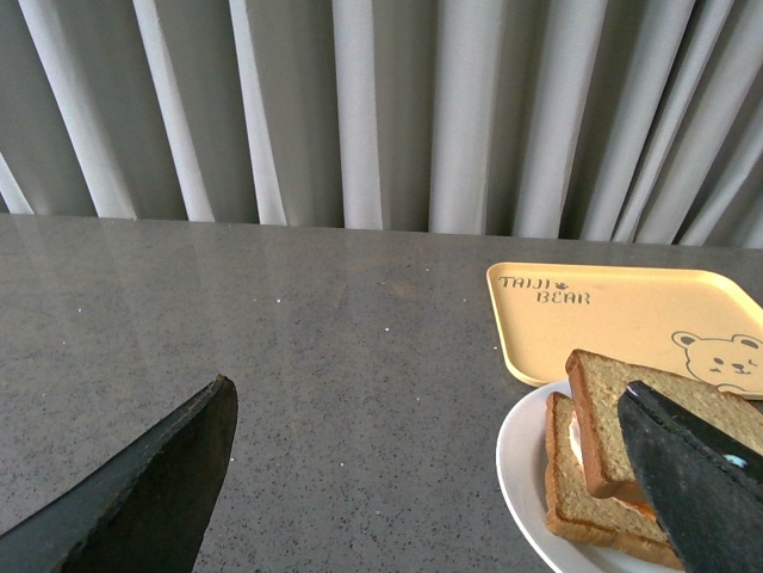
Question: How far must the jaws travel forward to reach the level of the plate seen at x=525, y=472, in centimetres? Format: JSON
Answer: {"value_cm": 15.0}

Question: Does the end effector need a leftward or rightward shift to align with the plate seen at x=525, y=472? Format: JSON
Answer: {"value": "right"}

